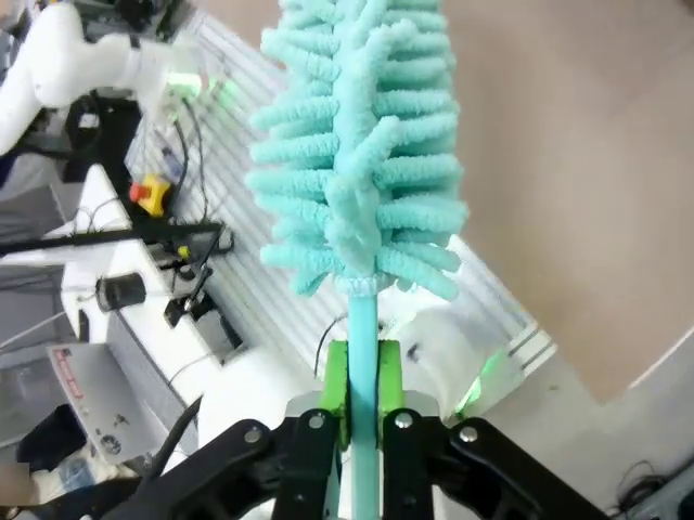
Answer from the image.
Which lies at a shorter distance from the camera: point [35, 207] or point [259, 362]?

Point [259, 362].

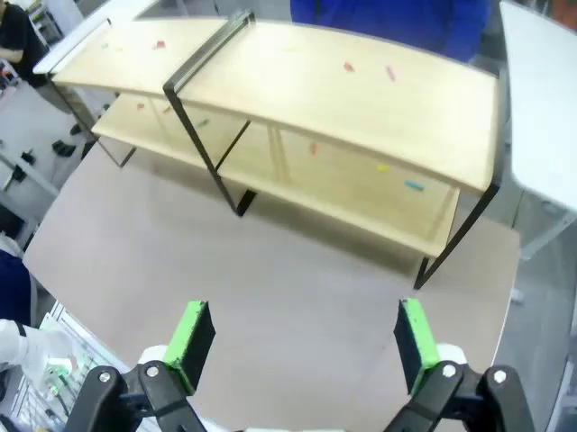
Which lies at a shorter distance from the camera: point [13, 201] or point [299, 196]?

Point [299, 196].

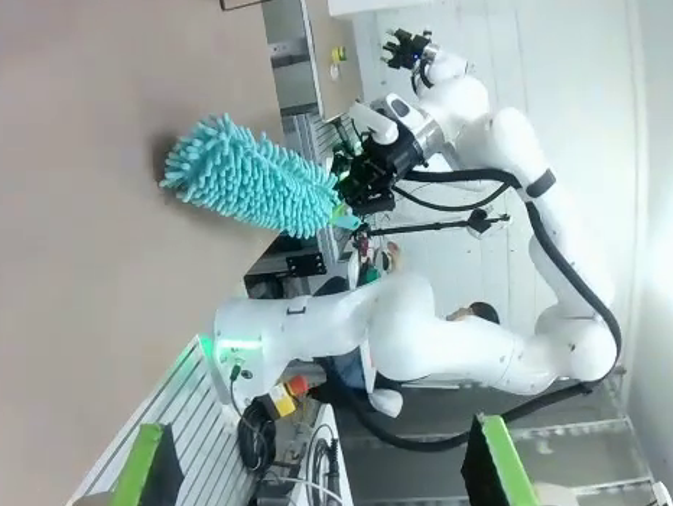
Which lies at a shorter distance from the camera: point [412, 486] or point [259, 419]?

Point [259, 419].

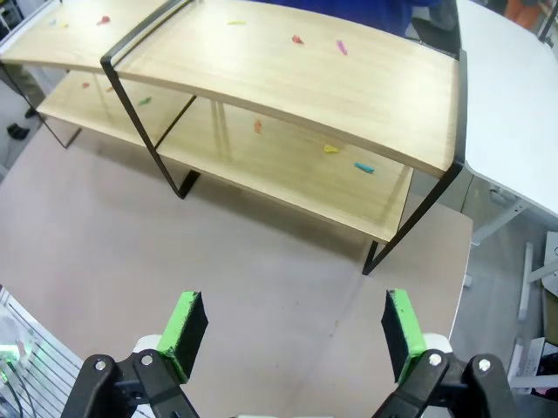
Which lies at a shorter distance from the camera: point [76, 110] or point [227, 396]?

Point [227, 396].

